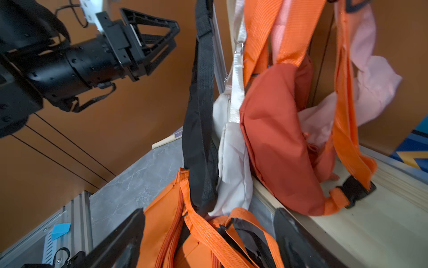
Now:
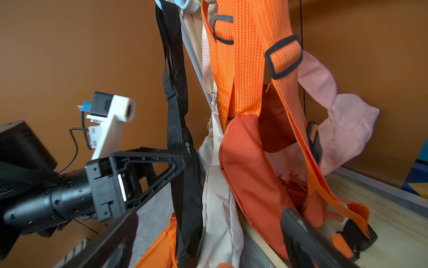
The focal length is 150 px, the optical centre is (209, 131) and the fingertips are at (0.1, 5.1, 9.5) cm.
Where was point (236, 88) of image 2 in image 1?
[286, 29]
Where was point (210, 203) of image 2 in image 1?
[227, 156]
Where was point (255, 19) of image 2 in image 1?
out of view
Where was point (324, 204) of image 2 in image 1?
[334, 161]
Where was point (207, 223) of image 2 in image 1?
[223, 174]
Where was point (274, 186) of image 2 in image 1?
[299, 140]
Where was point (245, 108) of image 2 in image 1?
[288, 55]
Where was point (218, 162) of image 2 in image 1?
[236, 118]
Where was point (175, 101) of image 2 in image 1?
[209, 40]
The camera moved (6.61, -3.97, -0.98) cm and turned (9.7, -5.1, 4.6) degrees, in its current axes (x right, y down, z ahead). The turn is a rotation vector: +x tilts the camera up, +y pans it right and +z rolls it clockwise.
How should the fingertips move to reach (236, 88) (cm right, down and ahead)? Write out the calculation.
Same point in image 1: (286, 29)
Lens distortion: small
With the camera's turn undone = (286, 29) rotated by (-9.7, 5.1, -4.6) degrees = (288, 53)
Disparity in x = 288 - 236 = 52 px
Pixels from centre = 288 - 209 = 79 px
Depth = (focal length * move right - pixels from centre * move ahead) / disparity = (150 * 6.61 - 79 * (-0.98)) / 52 = (991.5 - (-77.42)) / 52 = 1068.92 / 52 = 20.6 cm
Right of the camera ≈ 3.7 cm
Down from the camera ≈ -5.4 cm
Offset = (right, down, depth) - fingertips = (3.7, -5.4, 20.6) - (0.1, 5.1, 9.5) = (3.6, -10.5, 11.1) cm
Would the fingertips close on that exact spot? no
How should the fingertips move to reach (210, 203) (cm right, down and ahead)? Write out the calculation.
Same point in image 1: (227, 156)
Lens distortion: small
With the camera's turn undone = (227, 156) rotated by (-9.7, 5.1, -4.6) degrees = (245, 182)
Disparity in x = 245 - 210 = 35 px
Pixels from centre = 245 - 209 = 36 px
Depth = (focal length * move right - pixels from centre * move ahead) / disparity = (150 * 6.61 - 36 * (-0.98)) / 35 = (991.5 - (-35.28)) / 35 = 1026.78 / 35 = 29.3 cm
Right of the camera ≈ 0.1 cm
Down from the camera ≈ 13.2 cm
Offset = (right, down, depth) - fingertips = (0.1, 13.2, 29.3) - (0.1, 5.1, 9.5) = (0.0, 8.1, 19.8) cm
Would the fingertips close on that exact spot? no
